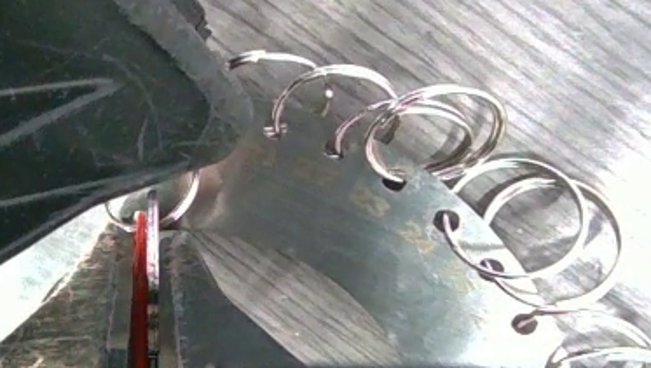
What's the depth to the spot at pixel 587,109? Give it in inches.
It's roughly 5.5 inches from the lens.
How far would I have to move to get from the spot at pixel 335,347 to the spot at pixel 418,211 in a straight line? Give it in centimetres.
My estimate is 3.4 centimetres.
